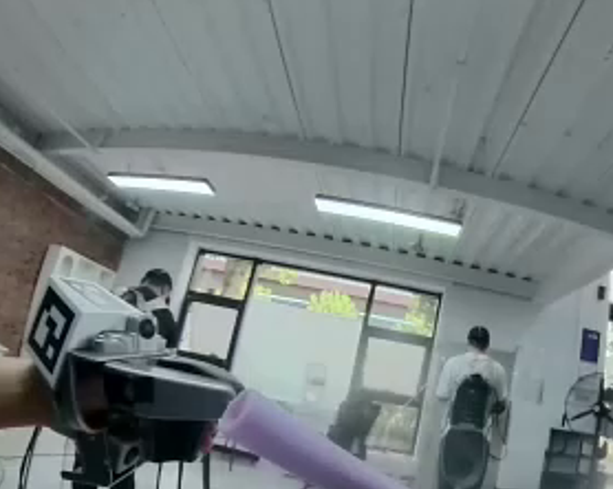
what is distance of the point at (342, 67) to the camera About 1.98 metres
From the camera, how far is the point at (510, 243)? About 3.03 metres
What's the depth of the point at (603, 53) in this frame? About 1.14 metres
